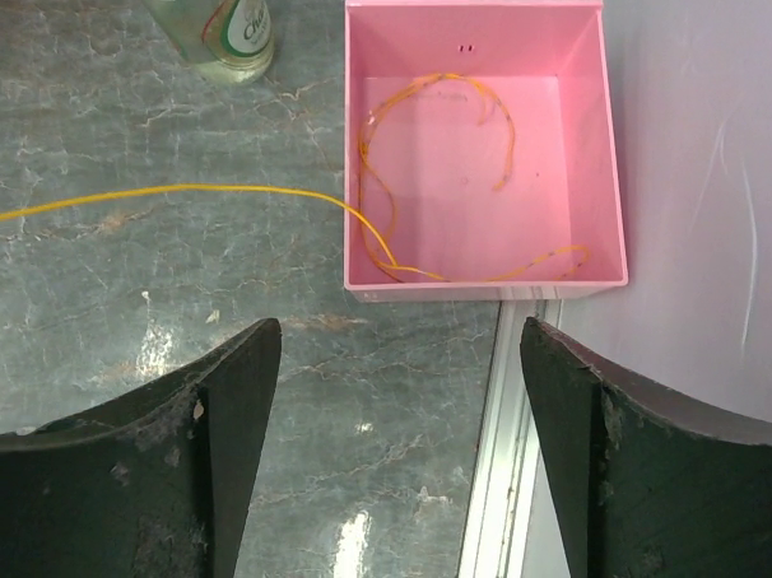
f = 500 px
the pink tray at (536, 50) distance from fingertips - 26 cm
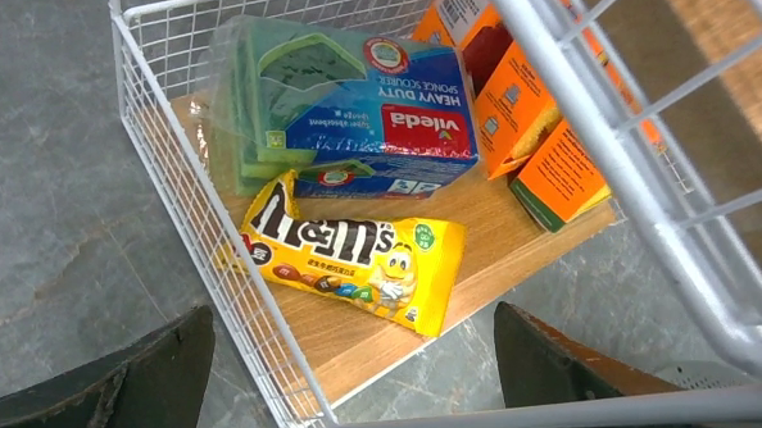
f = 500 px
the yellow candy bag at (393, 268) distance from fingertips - 12 cm
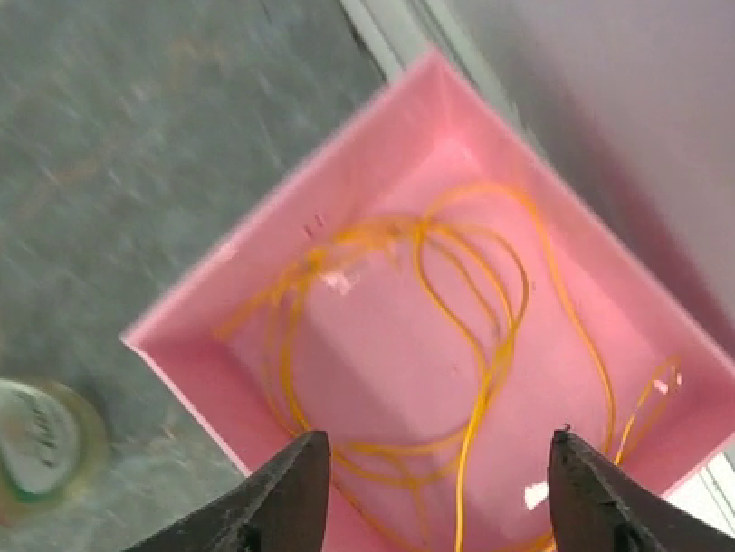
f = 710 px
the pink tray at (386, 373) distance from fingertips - 17 cm
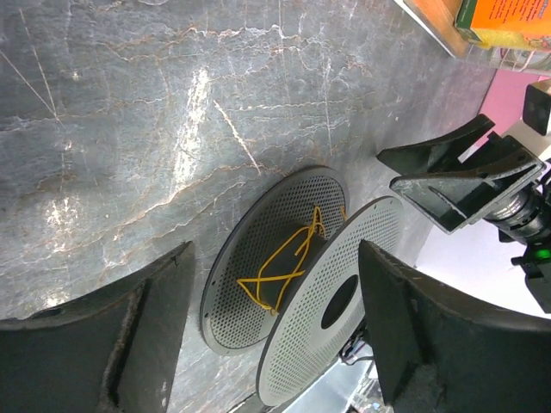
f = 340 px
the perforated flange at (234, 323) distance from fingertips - 17 cm
